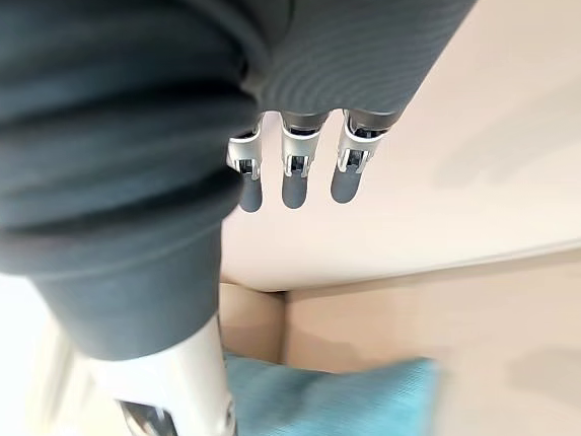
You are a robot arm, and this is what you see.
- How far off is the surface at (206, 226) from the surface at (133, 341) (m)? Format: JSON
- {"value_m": 0.034}
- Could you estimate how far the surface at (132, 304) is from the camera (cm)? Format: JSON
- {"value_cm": 6.5}
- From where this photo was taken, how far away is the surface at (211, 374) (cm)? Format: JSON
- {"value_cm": 8.6}
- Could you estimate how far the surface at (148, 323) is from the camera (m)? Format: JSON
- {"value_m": 0.070}
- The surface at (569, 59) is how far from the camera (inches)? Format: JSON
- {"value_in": 5.8}
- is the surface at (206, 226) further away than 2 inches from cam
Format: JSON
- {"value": true}
